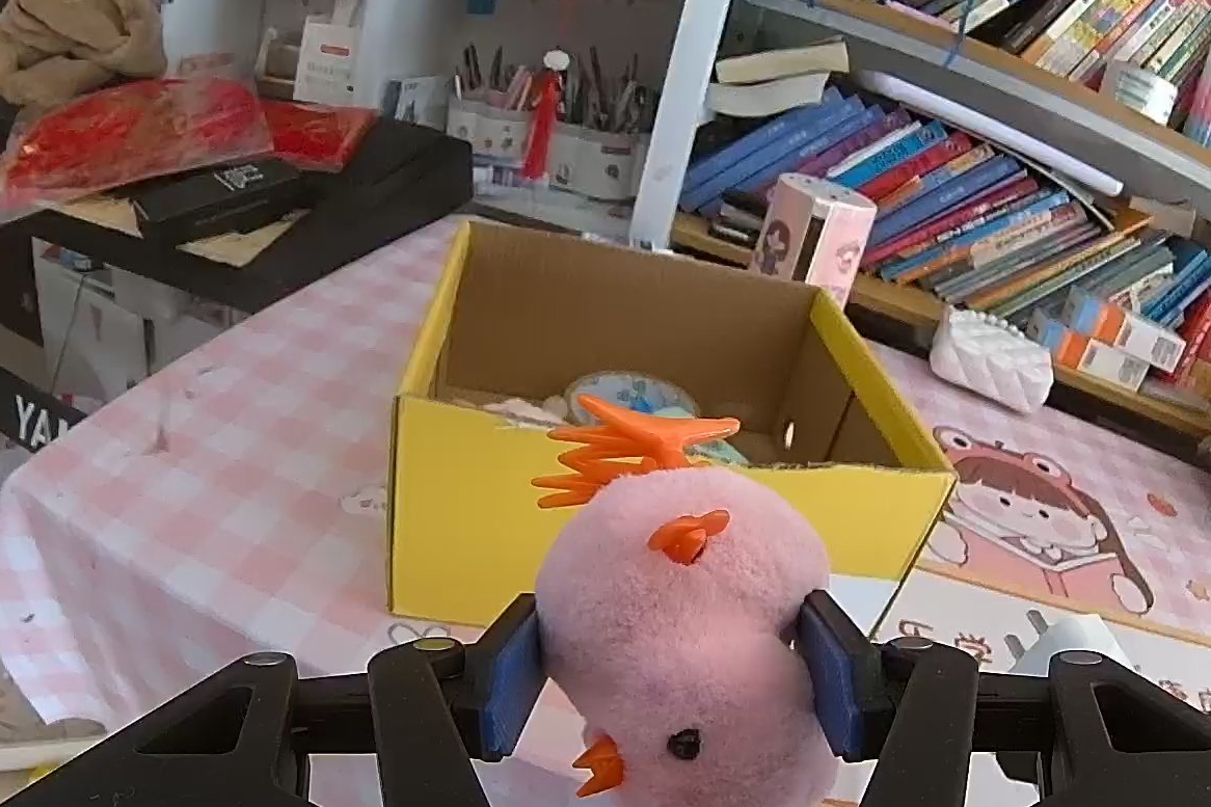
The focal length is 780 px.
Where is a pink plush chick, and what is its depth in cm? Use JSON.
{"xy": [685, 630], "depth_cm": 12.0}
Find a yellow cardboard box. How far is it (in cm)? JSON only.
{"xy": [508, 527], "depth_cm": 30.9}
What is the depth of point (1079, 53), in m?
0.69
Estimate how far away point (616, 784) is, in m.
0.12
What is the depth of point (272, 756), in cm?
6.8
